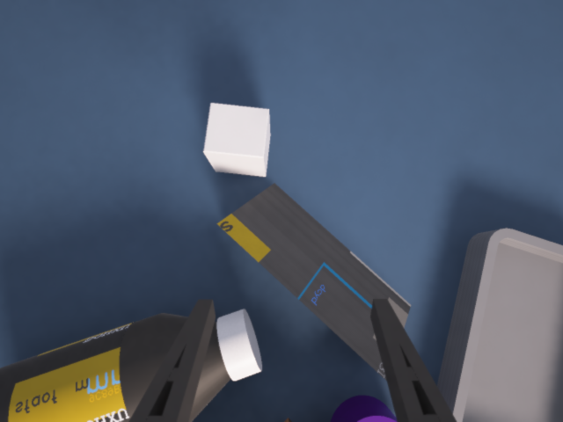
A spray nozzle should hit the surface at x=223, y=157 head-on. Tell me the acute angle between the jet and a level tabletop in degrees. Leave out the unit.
1
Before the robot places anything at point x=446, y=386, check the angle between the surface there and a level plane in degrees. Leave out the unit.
90
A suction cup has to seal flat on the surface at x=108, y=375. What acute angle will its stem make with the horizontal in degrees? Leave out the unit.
70
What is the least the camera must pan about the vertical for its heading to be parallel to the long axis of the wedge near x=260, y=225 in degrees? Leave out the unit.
52
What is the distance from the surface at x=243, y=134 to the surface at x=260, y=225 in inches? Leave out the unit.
2
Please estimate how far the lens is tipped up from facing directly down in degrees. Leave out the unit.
10
